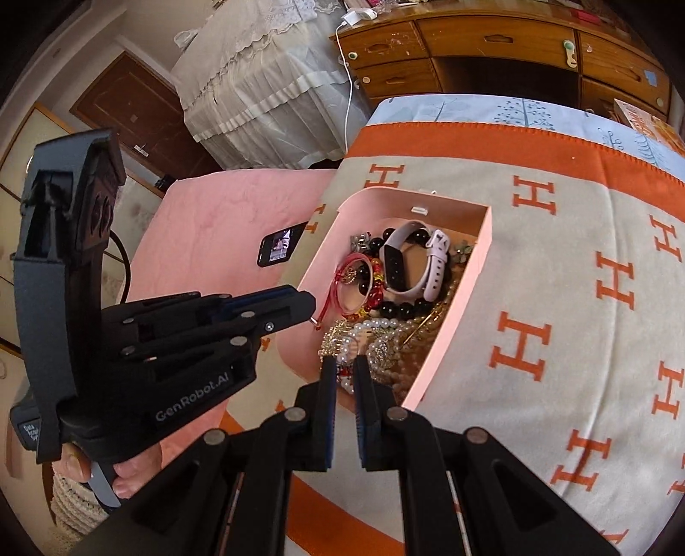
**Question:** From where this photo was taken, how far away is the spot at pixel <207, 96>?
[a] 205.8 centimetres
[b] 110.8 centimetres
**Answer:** [b]

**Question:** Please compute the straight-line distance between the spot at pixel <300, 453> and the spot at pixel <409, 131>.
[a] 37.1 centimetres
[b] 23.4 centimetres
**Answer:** [a]

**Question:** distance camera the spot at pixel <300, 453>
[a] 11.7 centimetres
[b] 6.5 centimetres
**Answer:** [b]

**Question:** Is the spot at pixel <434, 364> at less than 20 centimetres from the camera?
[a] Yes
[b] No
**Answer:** [a]

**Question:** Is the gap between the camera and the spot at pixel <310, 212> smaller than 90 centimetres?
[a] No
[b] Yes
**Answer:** [b]

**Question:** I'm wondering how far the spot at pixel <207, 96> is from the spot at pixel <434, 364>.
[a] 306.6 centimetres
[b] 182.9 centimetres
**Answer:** [b]

